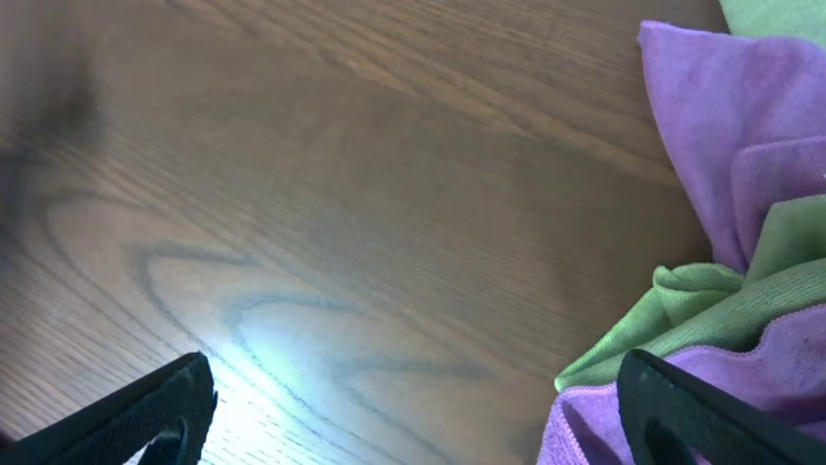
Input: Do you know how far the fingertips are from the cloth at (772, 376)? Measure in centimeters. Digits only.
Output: 23.5
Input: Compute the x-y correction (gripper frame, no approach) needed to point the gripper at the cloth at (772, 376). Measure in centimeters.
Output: right 19.3 and down 9.1
